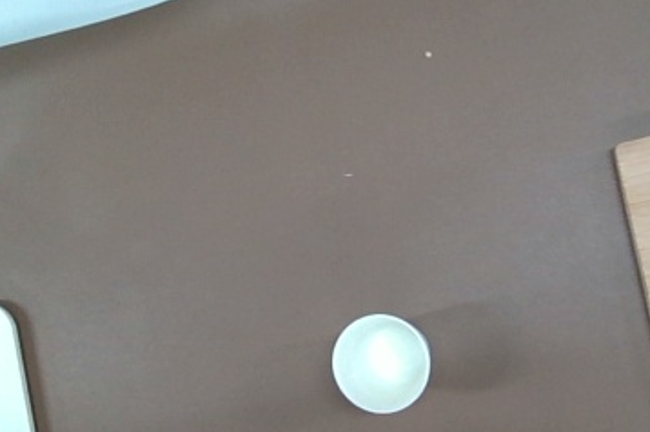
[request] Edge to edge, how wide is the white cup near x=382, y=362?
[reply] 76 mm.
